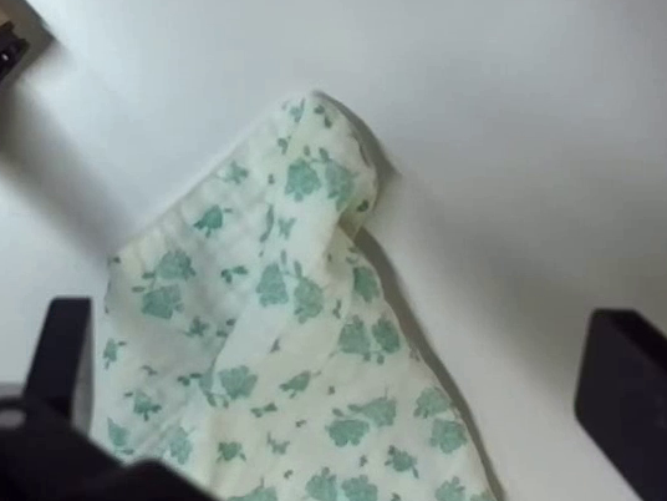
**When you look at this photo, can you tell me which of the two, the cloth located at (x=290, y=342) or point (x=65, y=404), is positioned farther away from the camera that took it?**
The cloth located at (x=290, y=342).

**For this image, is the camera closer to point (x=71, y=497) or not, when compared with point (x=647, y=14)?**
Yes.

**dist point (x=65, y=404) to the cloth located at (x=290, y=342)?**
18.3 cm.

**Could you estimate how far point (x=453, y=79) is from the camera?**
32.9 cm.

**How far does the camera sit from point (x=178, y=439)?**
32.4 cm.

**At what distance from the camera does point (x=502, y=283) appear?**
35.3 cm.

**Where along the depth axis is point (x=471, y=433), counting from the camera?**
36.8 cm.

